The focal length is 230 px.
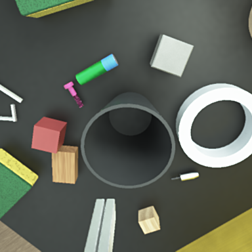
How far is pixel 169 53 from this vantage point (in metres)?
0.24

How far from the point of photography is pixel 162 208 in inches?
13.99

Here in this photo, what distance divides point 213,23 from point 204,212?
266 mm

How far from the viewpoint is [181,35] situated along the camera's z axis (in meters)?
0.26

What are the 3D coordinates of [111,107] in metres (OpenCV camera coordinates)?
(-0.012, -0.016, 0.199)

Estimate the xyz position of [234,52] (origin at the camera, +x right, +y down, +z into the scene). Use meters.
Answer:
(0.125, -0.086, 0.268)

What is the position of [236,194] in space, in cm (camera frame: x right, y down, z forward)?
(16.2, 10.1, 34.1)

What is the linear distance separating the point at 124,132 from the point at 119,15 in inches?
5.46

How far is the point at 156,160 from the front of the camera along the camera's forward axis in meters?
0.24

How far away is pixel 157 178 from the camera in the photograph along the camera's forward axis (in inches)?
8.79

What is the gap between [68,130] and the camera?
31.4cm

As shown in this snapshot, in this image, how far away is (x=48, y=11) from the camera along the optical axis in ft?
0.80

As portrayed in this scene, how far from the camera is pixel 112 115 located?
0.30 meters

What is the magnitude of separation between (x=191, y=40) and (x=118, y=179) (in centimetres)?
17.5

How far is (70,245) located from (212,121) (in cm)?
30.2

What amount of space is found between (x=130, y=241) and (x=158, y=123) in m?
0.23

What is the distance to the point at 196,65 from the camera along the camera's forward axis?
275 mm

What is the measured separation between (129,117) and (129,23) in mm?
110
